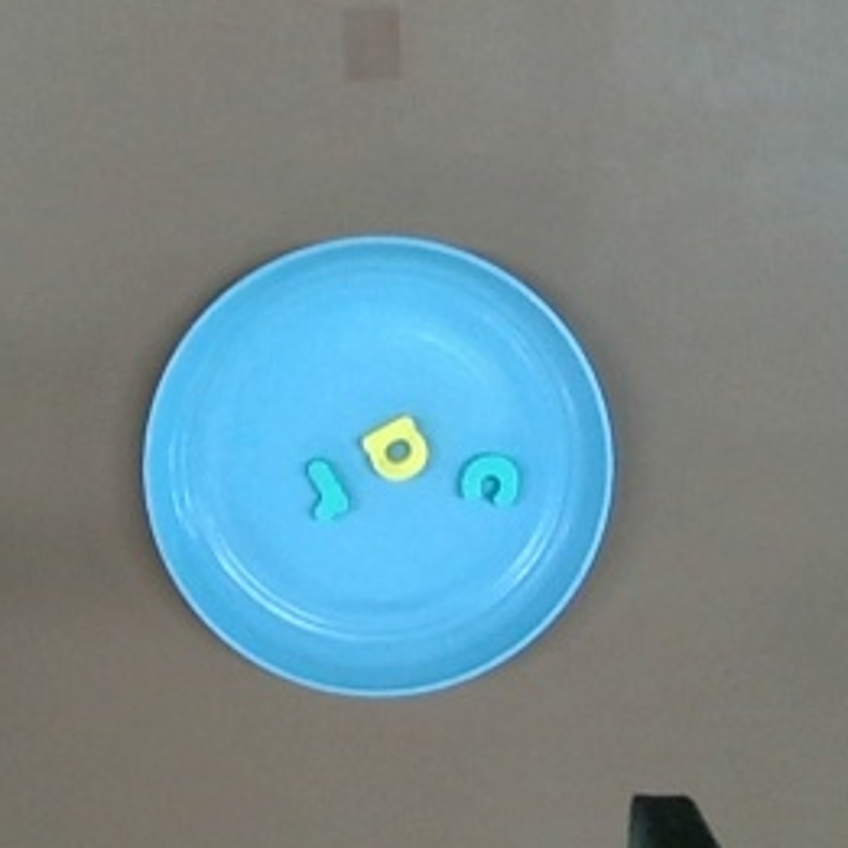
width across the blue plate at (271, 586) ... 199 millimeters
